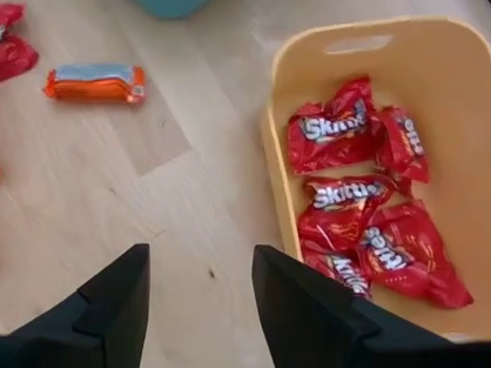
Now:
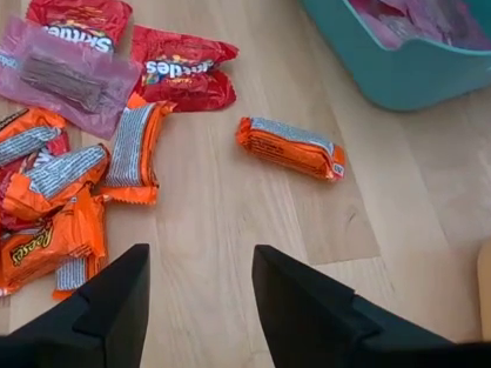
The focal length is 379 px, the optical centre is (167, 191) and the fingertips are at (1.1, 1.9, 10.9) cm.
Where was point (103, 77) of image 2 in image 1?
out of view
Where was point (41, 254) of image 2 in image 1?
out of view
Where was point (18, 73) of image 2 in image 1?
out of view
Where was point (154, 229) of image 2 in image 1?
[8, 194]
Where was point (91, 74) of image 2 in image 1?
out of view
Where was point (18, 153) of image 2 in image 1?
out of view
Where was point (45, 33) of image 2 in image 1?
out of view
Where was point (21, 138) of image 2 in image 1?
out of view
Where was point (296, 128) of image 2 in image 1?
[93, 65]
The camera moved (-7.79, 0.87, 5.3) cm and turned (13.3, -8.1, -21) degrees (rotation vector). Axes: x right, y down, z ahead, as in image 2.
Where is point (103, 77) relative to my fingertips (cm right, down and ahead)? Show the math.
Match in image 1: out of view, so can't triangulate
Estimated depth ≈ 28.1 cm
Right of the camera = (x − centre x) × depth / focal length = (103 − 167) × 28.1 / 379 = -4.7 cm
Down from the camera = (y − centre y) × depth / focal length = (77 − 191) × 28.1 / 379 = -8.5 cm
From the fingertips = (right, down, depth) − fingertips = (-4.7, -8.5, 28.1) − (1.1, 1.9, 10.9) = (-5.8, -10.4, 17.2) cm
Is that point where the fingertips would close? no
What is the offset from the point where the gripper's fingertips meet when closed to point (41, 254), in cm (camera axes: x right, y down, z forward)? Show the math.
Match in image 1: out of view, so can't triangulate
Estimated depth ≈ 21.2 cm
Right of the camera = (x − centre x) × depth / focal length = (41 − 167) × 21.2 / 379 = -7.0 cm
Down from the camera = (y − centre y) × depth / focal length = (254 − 191) × 21.2 / 379 = 3.5 cm
From the fingertips = (right, down, depth) − fingertips = (-7.0, 3.5, 21.2) − (1.1, 1.9, 10.9) = (-8.1, 1.6, 10.3) cm
Is that point where the fingertips would close? no
